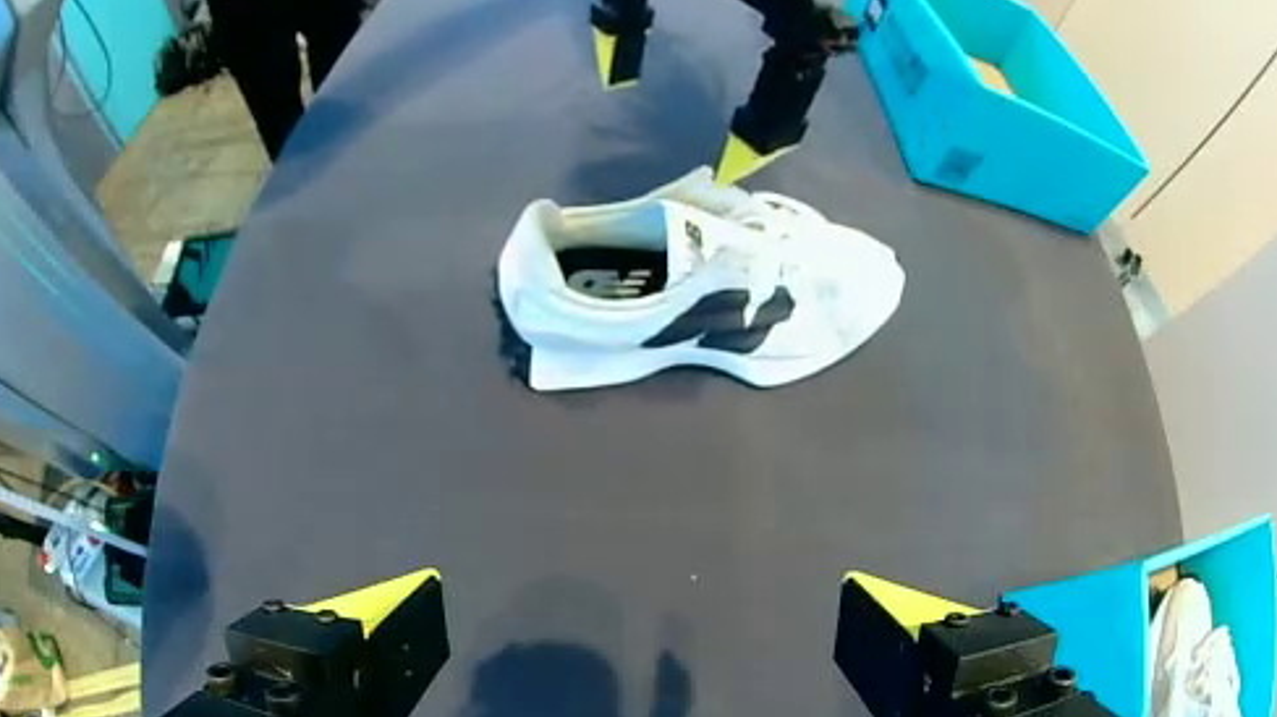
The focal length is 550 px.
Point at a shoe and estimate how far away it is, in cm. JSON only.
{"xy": [697, 294], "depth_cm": 30.0}
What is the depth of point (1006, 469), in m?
0.378
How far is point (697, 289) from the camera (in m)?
0.297
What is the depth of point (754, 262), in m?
0.298
